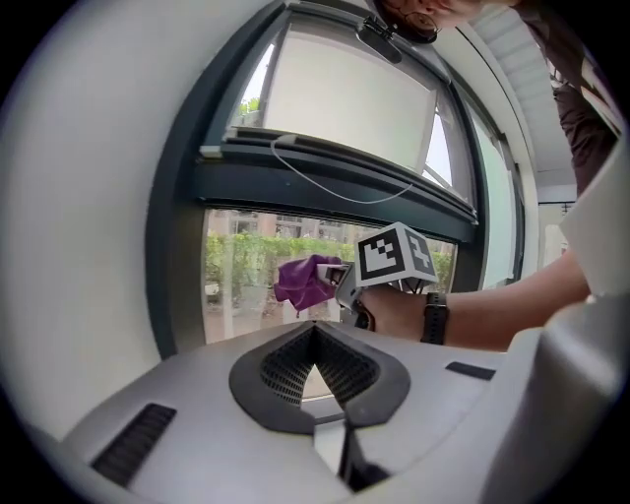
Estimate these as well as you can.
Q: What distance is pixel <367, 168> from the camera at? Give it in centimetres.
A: It's roughly 24.6 cm from the lens.
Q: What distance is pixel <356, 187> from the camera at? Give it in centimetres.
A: It's roughly 26.0 cm from the lens.
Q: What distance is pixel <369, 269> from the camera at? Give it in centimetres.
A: It's roughly 15.8 cm from the lens.
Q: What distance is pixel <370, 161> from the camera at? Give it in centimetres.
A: It's roughly 25.0 cm from the lens.
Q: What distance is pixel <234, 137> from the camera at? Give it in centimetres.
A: It's roughly 18.4 cm from the lens.
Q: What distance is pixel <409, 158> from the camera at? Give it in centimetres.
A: It's roughly 58.0 cm from the lens.
